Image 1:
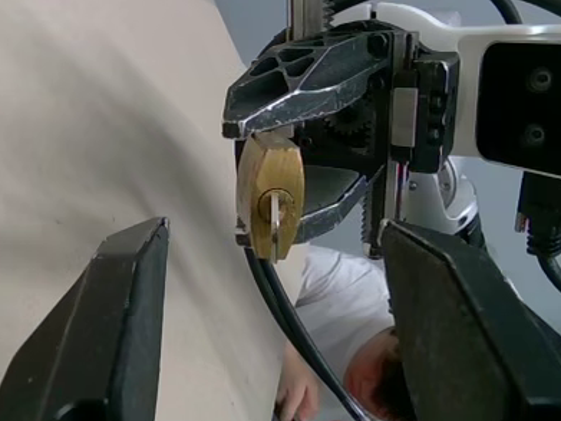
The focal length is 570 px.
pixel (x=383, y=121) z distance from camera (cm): 18.5
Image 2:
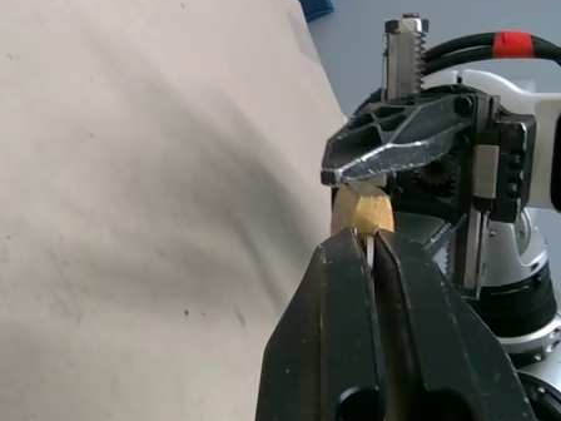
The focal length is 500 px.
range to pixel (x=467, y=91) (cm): 17.0
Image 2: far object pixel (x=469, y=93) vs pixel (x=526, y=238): pixel (x=526, y=238)
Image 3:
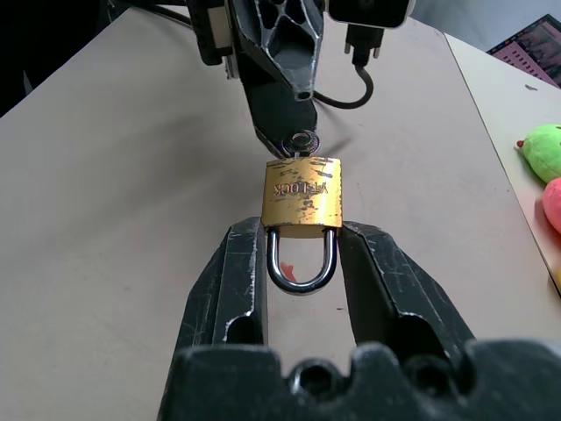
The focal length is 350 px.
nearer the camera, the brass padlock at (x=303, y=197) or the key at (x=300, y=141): brass padlock
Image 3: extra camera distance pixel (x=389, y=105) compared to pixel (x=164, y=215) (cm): 16.5
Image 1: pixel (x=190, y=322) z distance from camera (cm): 26.2
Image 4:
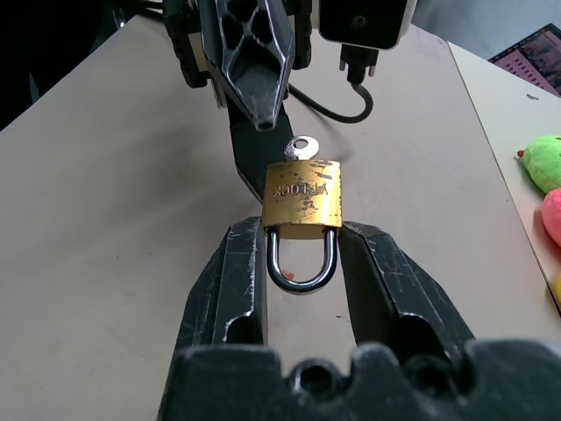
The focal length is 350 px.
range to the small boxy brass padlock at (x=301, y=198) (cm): 10.2
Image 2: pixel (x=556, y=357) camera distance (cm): 29.6
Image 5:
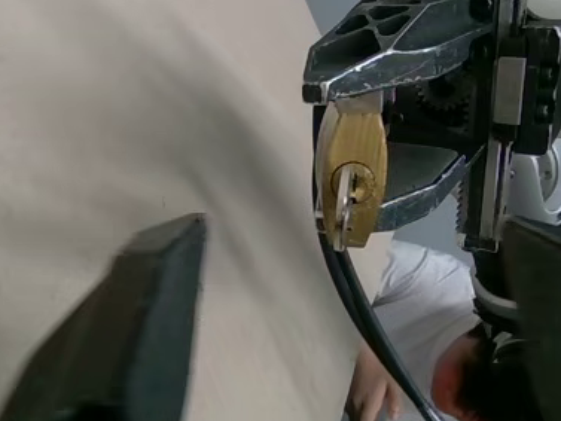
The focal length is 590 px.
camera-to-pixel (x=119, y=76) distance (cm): 21.7
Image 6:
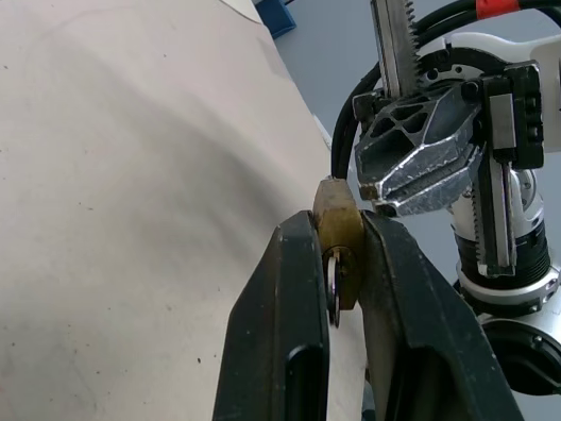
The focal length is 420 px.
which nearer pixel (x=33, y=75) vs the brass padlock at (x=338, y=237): brass padlock at (x=338, y=237)
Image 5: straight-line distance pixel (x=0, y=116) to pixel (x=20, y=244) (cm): 3.6
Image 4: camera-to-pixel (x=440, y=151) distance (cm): 35.6
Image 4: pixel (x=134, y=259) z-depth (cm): 17.3
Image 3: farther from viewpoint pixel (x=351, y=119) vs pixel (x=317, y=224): pixel (x=351, y=119)
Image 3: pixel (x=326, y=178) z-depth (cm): 11.0
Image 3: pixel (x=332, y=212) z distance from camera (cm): 10.7
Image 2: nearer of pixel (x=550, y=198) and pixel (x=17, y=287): pixel (x=17, y=287)
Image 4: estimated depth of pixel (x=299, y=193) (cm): 10.3
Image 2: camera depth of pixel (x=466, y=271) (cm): 18.3
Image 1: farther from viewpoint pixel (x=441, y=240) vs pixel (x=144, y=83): pixel (x=144, y=83)
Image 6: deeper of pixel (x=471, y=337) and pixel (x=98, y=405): pixel (x=98, y=405)
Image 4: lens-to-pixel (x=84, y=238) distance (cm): 16.9
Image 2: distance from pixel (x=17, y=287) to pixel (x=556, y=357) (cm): 30.1
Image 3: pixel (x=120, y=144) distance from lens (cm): 20.4
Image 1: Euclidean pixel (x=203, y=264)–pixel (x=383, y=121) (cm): 15.1
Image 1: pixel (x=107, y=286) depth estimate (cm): 7.4
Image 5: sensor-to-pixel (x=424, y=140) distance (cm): 17.9
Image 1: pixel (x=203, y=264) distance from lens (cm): 30.3
